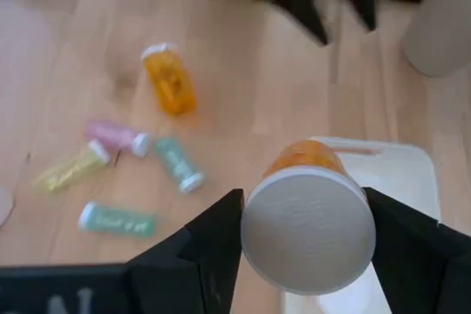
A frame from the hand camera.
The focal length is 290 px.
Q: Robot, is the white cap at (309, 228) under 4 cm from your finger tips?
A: yes
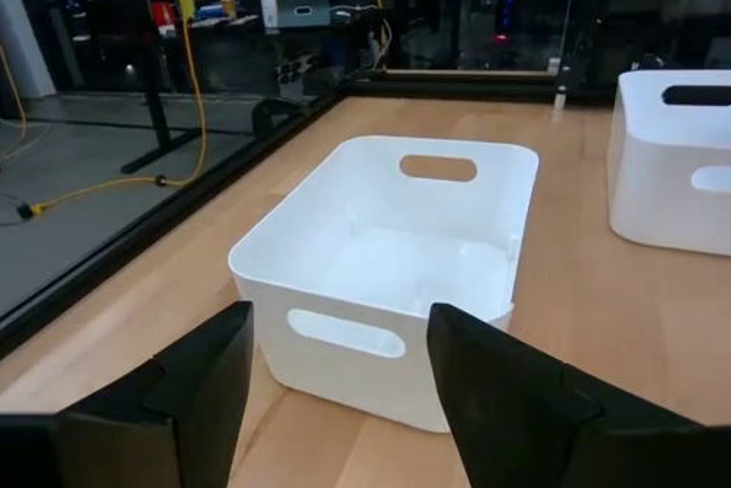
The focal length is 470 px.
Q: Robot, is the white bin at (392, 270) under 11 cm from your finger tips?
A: no
